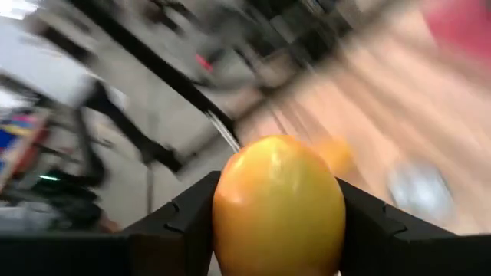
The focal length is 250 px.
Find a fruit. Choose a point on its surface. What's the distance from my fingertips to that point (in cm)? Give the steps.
Where the fingertips would meet: pixel (270, 181), depth ≈ 10.9 cm
Fruit: pixel (278, 200), depth ≈ 7.2 cm
Forward = object depth - fingertip depth = 7.2 - 10.9 = -3.7 cm
Right of the fingertips ≈ -0.1 cm
Down from the fingertips ≈ -0.1 cm
Total distance = √(forward² + right² + down²) = √((-3.7)² + (-0.1)² + (-0.1)²) = 3.7 cm
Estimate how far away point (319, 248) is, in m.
0.071
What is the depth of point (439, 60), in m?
0.552
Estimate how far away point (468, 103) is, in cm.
47.3
